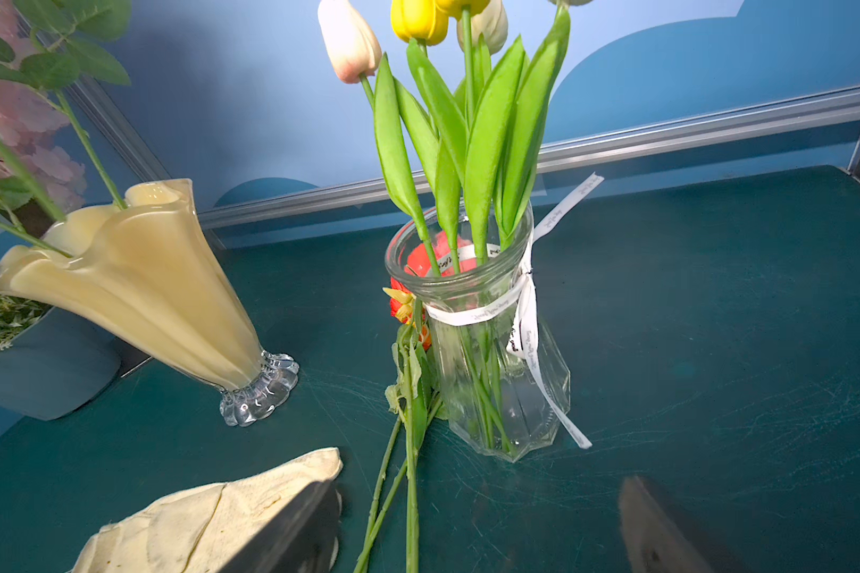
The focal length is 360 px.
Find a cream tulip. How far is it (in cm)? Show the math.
Location: (352, 45)
Edge pixels: (326, 46), (371, 28)
Size in the image = sqrt((371 - 326)^2 + (46 - 28)^2) = 48 px
Physical size ≈ 3.2 cm
Distance from the camera = focal length * physical size / size in the image = 360 * 3.2 / 48 = 24.0 cm
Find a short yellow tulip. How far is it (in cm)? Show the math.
Location: (419, 20)
Edge pixels: (391, 22), (448, 22)
Size in the image = 448 - 391 = 57 px
Physical size ≈ 3.6 cm
Distance from the camera = focal length * physical size / size in the image = 360 * 3.6 / 57 = 22.7 cm
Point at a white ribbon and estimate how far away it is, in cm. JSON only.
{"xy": [522, 346], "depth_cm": 23.2}
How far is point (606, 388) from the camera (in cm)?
33.1
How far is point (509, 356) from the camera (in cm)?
24.0
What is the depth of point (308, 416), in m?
0.40
